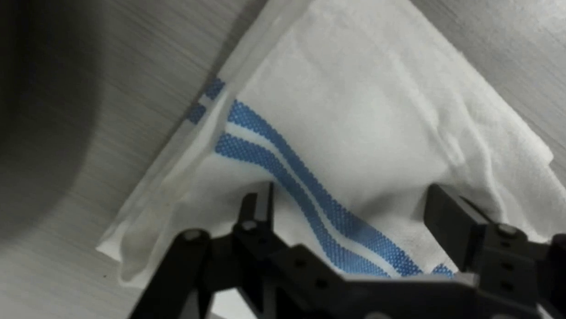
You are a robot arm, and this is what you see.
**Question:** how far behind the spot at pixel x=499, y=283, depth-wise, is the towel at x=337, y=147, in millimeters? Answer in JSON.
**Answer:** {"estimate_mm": 55}

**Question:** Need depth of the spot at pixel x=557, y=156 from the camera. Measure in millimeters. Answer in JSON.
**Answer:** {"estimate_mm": 153}

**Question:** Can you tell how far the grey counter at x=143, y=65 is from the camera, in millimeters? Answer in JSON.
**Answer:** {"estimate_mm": 144}

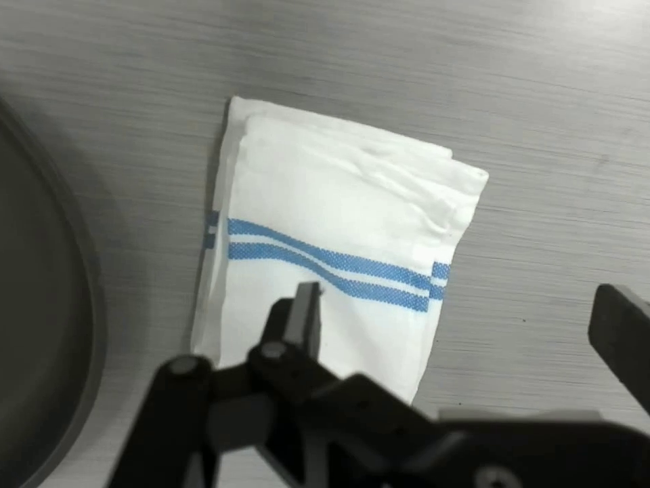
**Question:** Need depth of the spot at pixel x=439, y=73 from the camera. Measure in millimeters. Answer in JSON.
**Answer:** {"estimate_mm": 281}

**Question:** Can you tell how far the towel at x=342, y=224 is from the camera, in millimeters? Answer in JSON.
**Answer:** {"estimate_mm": 287}

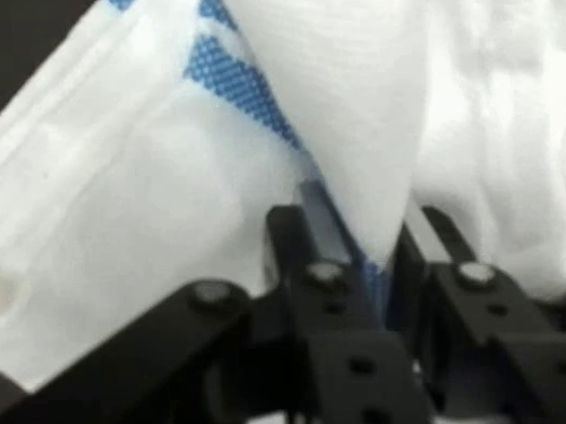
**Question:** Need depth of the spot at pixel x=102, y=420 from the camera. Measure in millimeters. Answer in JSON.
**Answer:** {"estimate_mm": 93}

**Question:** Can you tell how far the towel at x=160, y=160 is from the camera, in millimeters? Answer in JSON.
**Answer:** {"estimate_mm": 164}

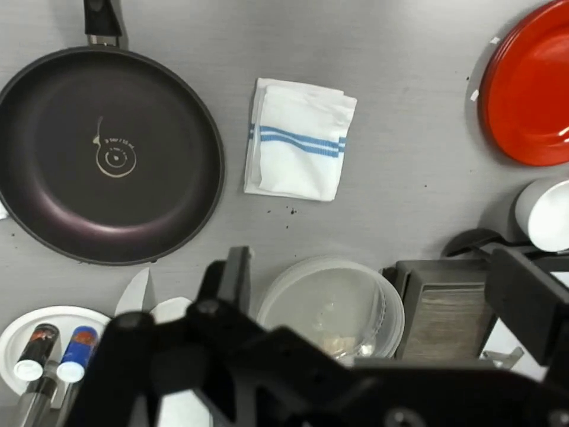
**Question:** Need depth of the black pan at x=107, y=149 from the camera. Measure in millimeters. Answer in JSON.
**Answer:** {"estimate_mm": 642}

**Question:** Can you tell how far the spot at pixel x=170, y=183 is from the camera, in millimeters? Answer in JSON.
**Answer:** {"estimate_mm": 679}

